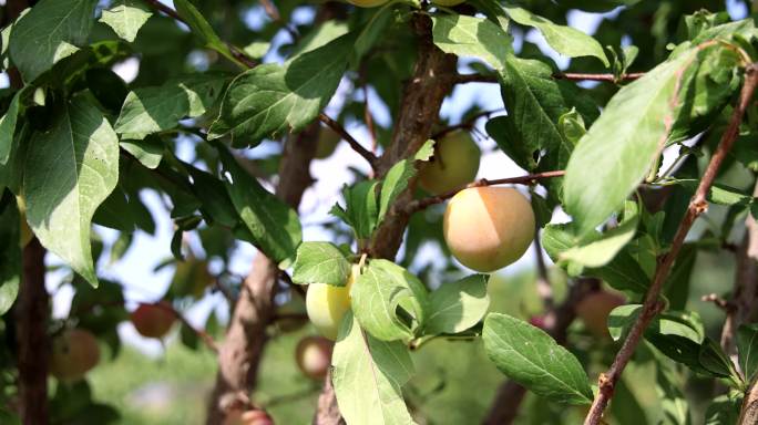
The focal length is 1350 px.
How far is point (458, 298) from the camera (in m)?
0.59
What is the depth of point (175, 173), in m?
0.64
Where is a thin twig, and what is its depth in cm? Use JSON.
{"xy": [557, 76], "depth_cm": 60.6}
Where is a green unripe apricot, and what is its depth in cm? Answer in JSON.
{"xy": [329, 304], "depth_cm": 60.0}
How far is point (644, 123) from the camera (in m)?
0.48
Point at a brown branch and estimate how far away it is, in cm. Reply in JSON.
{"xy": [259, 293], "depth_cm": 81.1}
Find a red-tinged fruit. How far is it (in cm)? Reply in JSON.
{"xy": [73, 354], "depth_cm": 82.9}
